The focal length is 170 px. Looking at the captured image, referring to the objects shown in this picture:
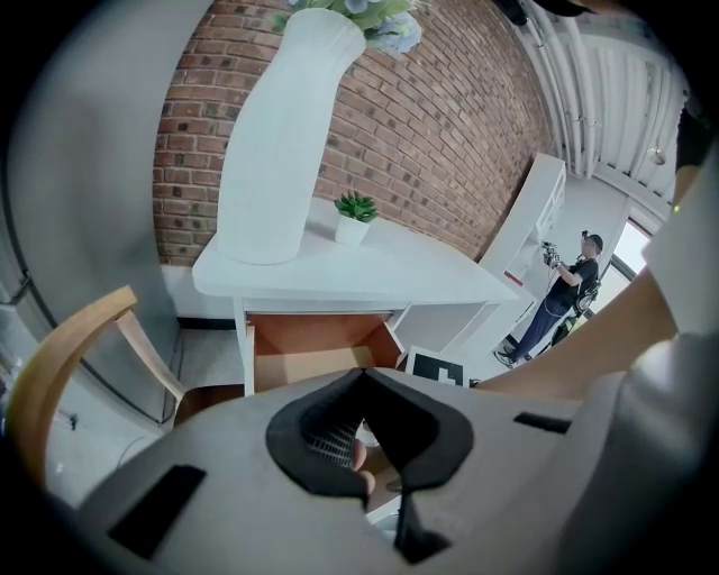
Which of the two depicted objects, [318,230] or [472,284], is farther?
[472,284]

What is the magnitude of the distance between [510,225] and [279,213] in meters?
1.771

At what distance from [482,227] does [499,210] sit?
0.256 m

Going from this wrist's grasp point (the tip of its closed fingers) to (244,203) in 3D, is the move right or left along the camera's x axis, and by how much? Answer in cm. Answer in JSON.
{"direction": "left", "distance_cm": 10.5}

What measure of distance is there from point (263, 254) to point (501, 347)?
277.7cm

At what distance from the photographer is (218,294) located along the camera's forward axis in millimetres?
114

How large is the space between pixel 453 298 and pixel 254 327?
0.354 m

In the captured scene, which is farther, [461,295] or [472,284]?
[472,284]

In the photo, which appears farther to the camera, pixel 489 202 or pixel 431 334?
pixel 489 202

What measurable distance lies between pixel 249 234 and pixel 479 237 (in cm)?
165.5

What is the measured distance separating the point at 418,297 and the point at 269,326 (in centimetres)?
24.8

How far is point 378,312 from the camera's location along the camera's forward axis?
1.204 feet

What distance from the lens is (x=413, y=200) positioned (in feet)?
2.709

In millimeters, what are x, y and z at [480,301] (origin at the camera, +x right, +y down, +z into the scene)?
(305, 39, 382)

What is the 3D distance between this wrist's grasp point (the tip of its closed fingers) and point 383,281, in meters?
0.128

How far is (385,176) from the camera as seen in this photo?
27.17 inches

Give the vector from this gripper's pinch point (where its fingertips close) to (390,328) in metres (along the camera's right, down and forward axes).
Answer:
(0.061, 0.046, 0.278)

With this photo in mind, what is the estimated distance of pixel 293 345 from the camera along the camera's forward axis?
1.073 ft

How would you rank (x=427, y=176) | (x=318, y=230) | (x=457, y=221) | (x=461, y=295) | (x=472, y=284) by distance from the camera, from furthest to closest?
(x=457, y=221) > (x=427, y=176) > (x=472, y=284) > (x=461, y=295) > (x=318, y=230)

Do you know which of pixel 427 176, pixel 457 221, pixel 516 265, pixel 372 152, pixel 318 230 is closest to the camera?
pixel 318 230

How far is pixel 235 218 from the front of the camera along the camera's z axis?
0.121m

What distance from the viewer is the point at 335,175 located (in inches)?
24.06

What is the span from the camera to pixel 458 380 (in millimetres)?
135

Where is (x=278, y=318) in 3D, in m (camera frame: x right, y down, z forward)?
(-0.138, 0.054, 0.265)

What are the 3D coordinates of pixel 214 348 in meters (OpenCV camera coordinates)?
(-0.733, 0.313, 0.666)

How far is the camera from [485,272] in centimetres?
84.5

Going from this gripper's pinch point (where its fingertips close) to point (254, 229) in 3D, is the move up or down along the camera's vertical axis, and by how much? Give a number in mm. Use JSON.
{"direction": "up", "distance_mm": 103}
